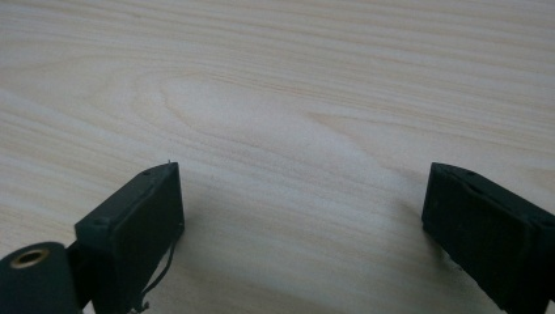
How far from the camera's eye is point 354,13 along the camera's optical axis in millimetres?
156

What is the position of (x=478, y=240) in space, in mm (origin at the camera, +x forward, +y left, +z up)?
(70, -50, -21)

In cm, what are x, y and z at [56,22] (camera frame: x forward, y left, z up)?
(15.4, 12.0, 7.3)

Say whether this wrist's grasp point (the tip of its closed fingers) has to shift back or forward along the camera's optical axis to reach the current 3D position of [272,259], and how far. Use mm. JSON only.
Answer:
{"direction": "back", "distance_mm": 17}

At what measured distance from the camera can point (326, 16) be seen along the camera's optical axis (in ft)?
0.509

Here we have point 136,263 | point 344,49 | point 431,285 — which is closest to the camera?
point 136,263

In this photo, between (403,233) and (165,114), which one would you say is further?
(165,114)

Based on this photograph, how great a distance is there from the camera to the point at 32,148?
0.116 m

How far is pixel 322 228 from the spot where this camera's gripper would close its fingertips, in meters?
0.023

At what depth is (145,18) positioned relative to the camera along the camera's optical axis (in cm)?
15.5

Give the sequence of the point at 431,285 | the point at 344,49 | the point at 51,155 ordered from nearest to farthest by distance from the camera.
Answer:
the point at 431,285 → the point at 51,155 → the point at 344,49

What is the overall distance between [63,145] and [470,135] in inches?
6.66

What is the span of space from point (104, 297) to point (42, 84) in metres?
0.124

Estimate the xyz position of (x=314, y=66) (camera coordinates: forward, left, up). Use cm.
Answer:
(13.7, -1.8, 4.4)

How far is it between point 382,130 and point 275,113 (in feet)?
0.151

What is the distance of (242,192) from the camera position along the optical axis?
10.6 cm

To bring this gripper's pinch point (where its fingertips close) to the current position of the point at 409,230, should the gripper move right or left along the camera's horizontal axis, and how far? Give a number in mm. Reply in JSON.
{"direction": "right", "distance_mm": 37}

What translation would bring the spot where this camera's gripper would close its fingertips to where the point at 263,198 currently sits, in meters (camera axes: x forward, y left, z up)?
(-0.007, 0.014, -0.009)

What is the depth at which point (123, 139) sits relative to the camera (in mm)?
118

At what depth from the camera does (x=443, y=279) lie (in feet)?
0.300

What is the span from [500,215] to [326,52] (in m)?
0.105

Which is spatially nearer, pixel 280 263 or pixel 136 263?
pixel 136 263

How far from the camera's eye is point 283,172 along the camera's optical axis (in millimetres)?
110

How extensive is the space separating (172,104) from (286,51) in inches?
2.40

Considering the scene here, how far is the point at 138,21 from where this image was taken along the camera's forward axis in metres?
0.154

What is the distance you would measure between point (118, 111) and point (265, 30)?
8.3 cm

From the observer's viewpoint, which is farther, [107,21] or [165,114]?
[107,21]
